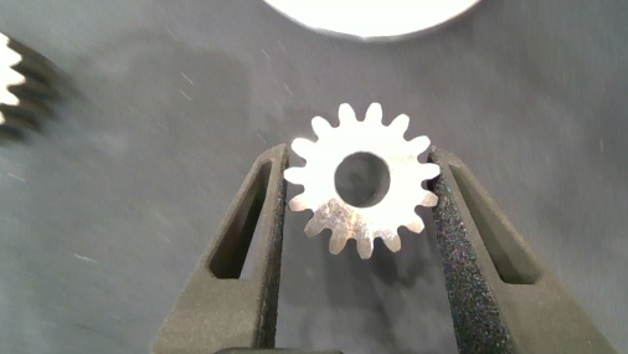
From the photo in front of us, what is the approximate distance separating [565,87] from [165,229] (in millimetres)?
178

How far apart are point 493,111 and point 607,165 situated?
0.179 ft

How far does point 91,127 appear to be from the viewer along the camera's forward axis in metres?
0.164

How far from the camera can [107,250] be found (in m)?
0.161

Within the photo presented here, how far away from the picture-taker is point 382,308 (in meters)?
0.162

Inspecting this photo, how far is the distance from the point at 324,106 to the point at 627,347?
16.0cm

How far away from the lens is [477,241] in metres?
0.085

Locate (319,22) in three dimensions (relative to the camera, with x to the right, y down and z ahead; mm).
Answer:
(2, -63, 163)

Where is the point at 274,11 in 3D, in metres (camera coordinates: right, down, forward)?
(-0.016, -0.070, 0.169)

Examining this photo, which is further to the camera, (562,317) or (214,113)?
(214,113)

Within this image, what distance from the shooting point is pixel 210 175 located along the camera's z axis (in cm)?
16.4

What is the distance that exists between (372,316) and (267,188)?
88 millimetres

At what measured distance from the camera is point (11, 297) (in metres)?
0.159

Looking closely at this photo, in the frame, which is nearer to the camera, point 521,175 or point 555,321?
point 555,321

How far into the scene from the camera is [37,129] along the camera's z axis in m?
0.164

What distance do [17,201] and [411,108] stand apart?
0.164 meters

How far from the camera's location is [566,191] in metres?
0.167

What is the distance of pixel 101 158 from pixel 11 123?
0.031 meters

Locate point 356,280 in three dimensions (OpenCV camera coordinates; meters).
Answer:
(0.017, 0.041, 0.162)

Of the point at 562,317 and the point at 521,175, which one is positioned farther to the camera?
the point at 521,175

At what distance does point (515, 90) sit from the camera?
16.9 centimetres
